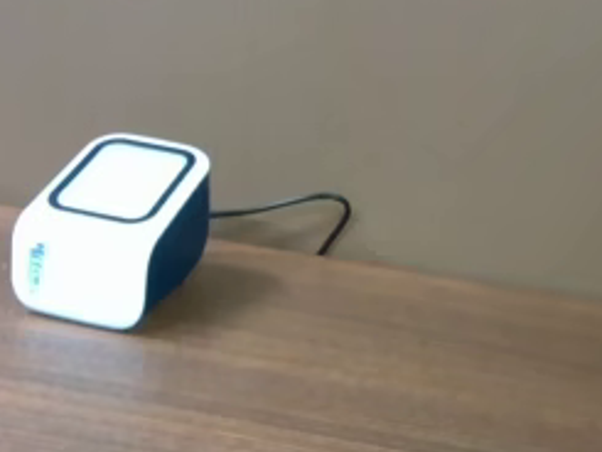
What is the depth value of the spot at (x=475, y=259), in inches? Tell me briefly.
The camera is separated from the spot at (x=475, y=259) by 24.7 inches.

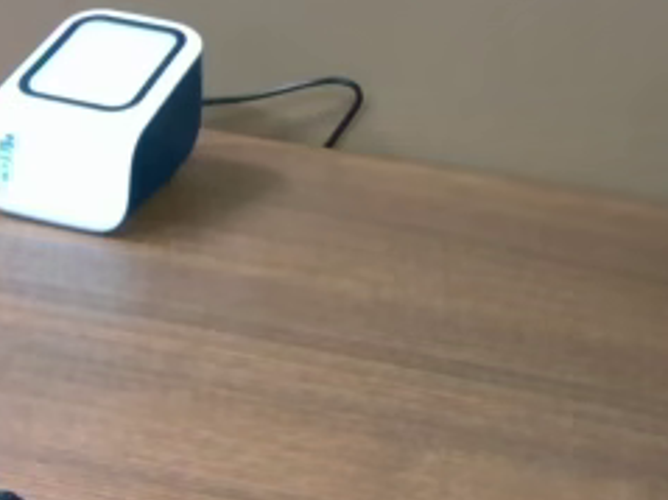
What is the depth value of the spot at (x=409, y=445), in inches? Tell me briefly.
The camera is separated from the spot at (x=409, y=445) by 15.0 inches.

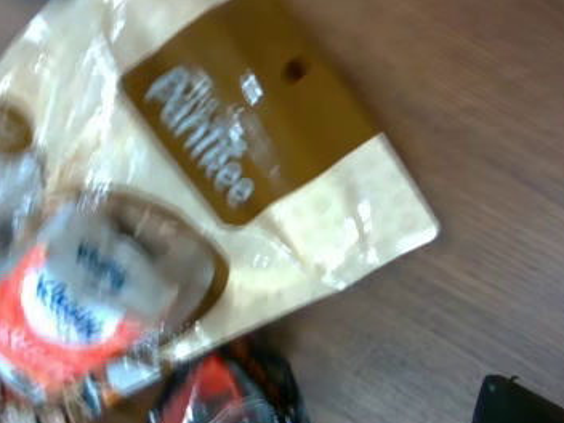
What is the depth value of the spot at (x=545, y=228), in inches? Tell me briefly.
The camera is separated from the spot at (x=545, y=228) by 8.5 inches.

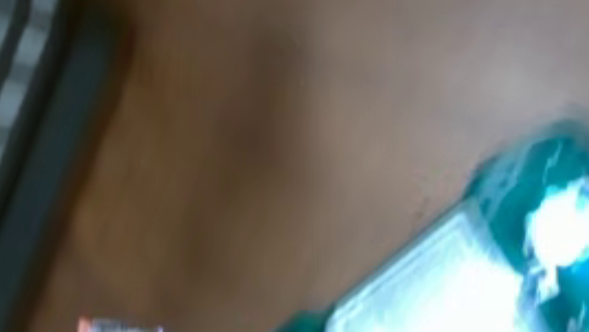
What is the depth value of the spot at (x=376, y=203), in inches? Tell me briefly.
The camera is separated from the spot at (x=376, y=203) by 10.0 inches.

